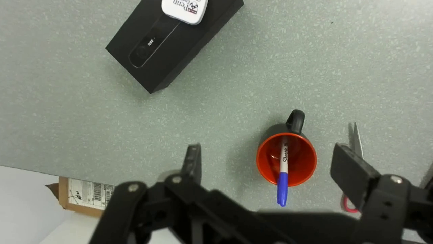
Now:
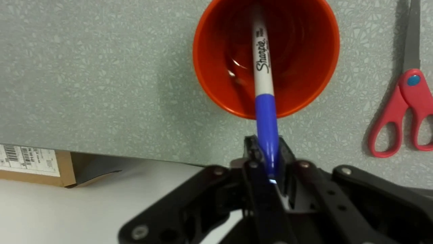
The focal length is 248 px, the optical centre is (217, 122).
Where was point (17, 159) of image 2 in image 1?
[100, 199]
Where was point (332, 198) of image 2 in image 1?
on the gripper
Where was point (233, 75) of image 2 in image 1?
[270, 162]
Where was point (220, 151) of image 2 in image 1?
[257, 202]
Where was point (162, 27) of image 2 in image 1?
[233, 134]
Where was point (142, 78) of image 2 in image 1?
[218, 157]
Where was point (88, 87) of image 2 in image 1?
hidden
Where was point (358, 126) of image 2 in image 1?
[337, 193]
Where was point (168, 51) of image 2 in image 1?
[234, 145]
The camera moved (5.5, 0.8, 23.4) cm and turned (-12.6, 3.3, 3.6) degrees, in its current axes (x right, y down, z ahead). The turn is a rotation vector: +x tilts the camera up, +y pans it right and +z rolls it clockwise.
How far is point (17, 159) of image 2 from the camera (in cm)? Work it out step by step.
Same point in image 1: (100, 199)
Lens distortion: small
Corrected for the turn = (100, 199) rotated by (12.6, -3.3, -3.6) degrees = (91, 151)
Parallax in x = 91 − 17 = 74 px
Pixels from centre = 91 − 217 = -126 px
Depth = (focal length × move right − pixels from centre × move ahead) ÷ parallax = (248 × 5.5 − (-126) × 23.4) ÷ 74 = (1364 − (-2948.4)) ÷ 74 = 4312.4 ÷ 74 = 58.3 cm
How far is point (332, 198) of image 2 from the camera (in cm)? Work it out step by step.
Same point in image 1: it moves with the camera, so can't triangulate
Estimated depth ≈ 9.3 cm
